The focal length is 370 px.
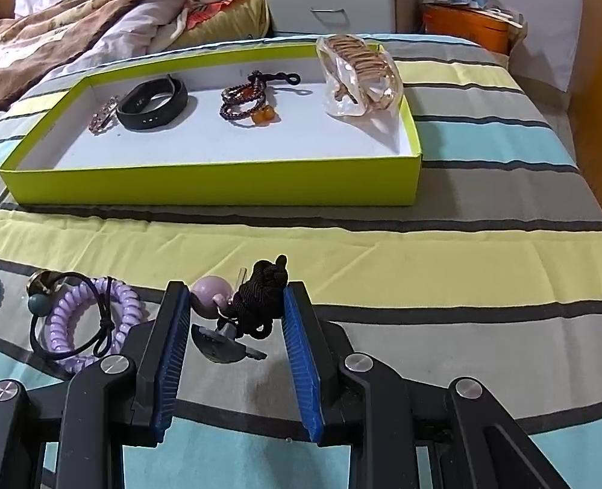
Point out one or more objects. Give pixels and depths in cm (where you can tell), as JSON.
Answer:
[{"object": "green tray", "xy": [211, 188], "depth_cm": 19.0}, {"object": "clear bag", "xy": [359, 76]}, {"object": "pink bead", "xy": [211, 293], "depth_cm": 12.1}, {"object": "beaded bracelet", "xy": [103, 116]}, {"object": "black knot", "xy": [266, 290], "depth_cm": 11.7}, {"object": "black band", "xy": [154, 104]}]

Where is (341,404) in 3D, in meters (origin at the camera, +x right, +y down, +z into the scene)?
(0.010, 0.034, 0.074)

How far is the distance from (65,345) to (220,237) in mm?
96

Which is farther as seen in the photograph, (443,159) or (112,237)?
(443,159)

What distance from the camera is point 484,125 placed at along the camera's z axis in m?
0.236

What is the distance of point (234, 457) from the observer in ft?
0.398

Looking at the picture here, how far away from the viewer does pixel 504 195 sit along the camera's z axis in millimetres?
193

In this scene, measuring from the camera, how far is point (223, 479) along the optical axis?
0.381 feet

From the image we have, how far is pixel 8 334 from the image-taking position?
0.152m

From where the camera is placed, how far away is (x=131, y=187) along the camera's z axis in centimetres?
19.3

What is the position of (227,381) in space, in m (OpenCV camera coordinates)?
(-0.028, 0.056, 0.142)

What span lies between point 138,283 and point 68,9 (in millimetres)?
1302

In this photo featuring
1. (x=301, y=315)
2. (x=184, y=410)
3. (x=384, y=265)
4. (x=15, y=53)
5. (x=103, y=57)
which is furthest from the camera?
(x=15, y=53)

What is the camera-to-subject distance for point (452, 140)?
228 mm

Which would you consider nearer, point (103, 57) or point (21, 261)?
point (21, 261)

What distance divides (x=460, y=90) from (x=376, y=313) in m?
0.214

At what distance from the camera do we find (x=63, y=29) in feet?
2.783

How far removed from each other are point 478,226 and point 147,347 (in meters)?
0.168
